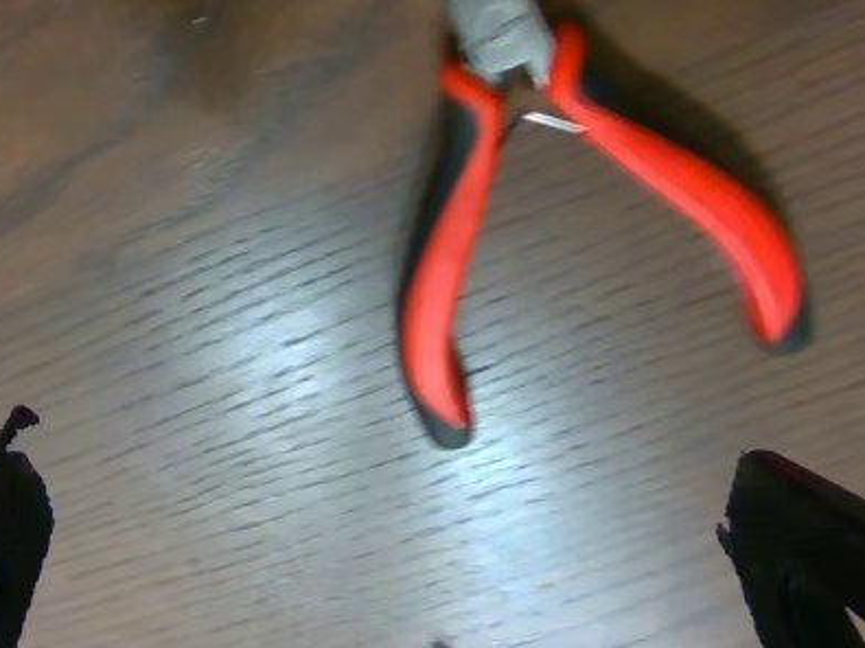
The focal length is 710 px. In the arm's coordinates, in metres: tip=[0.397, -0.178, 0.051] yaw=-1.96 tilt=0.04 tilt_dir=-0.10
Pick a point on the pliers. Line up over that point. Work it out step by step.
Pliers: at (511, 44)
Going straight down, the gripper lands at: (385, 302)
Error right in the image ~ 0.021 m
Error up in the image ~ 0.055 m
Image right, in the arm's axes = (cos(yaw), sin(yaw)) = (cos(-1.96), sin(-1.96)) = (-0.379, -0.925)
Image up, in the arm's axes = (-sin(yaw), cos(yaw)) = (0.925, -0.379)
Move = error right * image right + error up * image up = 0.021 * (-0.379, -0.925) + 0.055 * (0.925, -0.379) = (0.043, -0.040) m
New position = tip + move = (0.397, -0.178) + (0.043, -0.040) = (0.440, -0.218) m
Length of the move = sqrt(0.043**2 + (-0.040)**2) = 0.059 m
Lined up already (within 0.02 m)? 0.059 >= 0.02, so no
